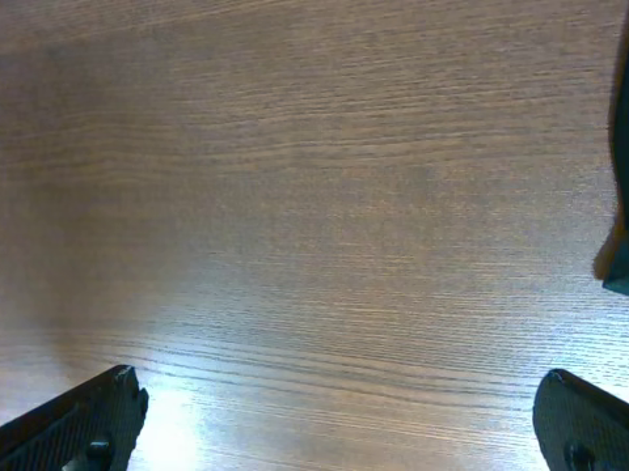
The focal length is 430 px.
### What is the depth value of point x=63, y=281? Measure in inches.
Depth: 15.0in.

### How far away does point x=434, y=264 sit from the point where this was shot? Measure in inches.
The depth is 10.9in.

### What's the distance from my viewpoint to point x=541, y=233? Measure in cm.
That's 25.1cm.

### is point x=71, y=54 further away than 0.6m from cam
no

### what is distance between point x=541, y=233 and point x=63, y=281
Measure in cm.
About 38.3cm, straight-line.

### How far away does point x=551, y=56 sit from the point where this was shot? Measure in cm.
Approximately 23.1cm.

